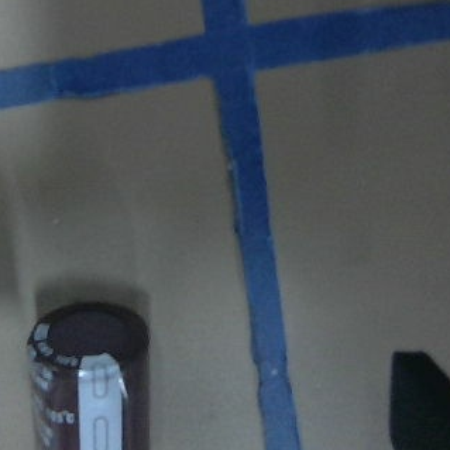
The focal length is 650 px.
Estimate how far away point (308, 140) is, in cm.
16.2
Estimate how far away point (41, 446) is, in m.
0.16
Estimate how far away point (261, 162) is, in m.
0.16
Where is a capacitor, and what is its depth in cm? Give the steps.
Position in the image: (85, 346)
Edge pixels: (31, 387), (147, 387)
Size in pixels = 147 − 31 = 116 px
True size ≈ 2.8 cm
Distance = focal length × true size ÷ size in pixels = 650 × 2.8 ÷ 116 = 15.7 cm
